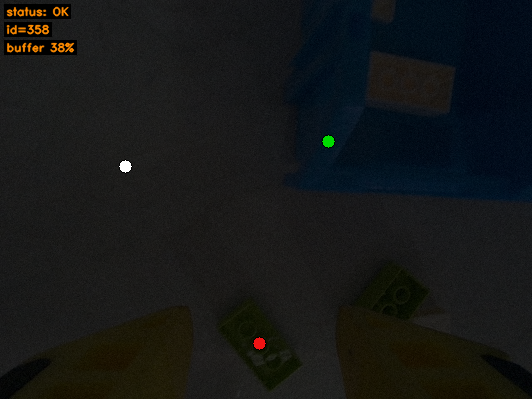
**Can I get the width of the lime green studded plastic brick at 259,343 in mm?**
31

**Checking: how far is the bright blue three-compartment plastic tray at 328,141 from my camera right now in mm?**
148

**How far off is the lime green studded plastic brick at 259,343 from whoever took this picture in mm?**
232

